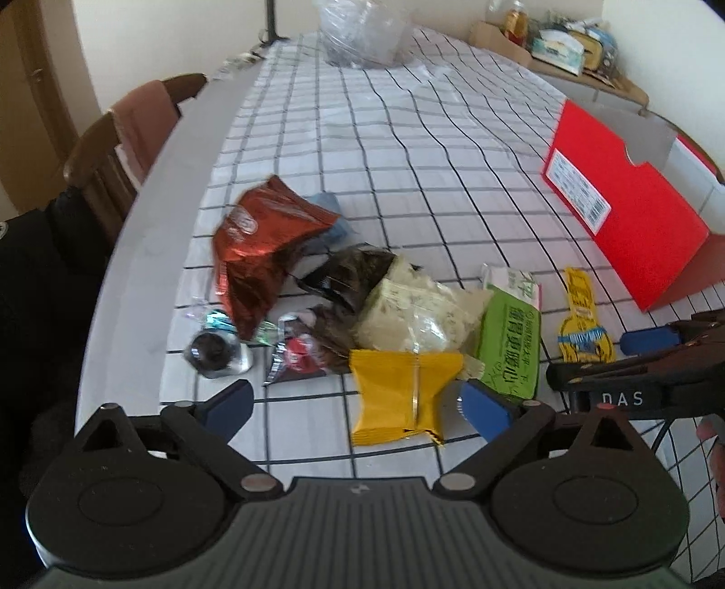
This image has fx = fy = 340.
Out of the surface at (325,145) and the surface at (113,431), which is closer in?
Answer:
the surface at (113,431)
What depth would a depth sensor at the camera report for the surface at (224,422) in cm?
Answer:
around 10.3cm
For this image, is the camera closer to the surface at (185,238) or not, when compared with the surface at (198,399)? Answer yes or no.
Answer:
no
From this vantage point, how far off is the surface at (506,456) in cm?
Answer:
around 6.6cm
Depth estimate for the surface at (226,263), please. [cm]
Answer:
around 19.1cm
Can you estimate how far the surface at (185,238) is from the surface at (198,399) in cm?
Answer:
around 16.1cm
